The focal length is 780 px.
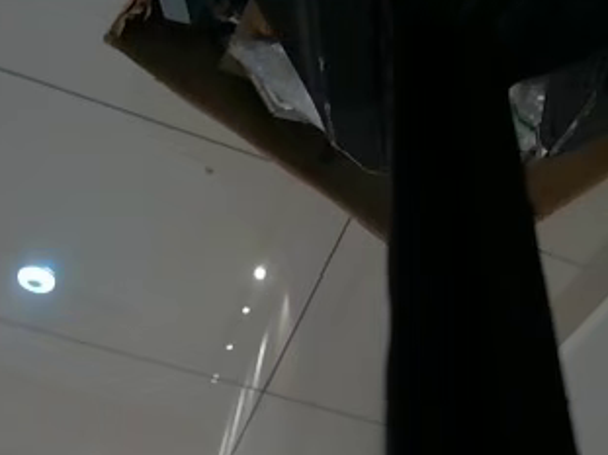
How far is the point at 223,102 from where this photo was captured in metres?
0.735

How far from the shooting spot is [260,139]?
0.749 meters

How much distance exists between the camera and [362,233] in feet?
3.366

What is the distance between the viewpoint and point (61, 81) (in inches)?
36.24

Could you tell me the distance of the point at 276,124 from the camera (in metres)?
0.767

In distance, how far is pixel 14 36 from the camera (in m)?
0.891

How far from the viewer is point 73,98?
934 millimetres
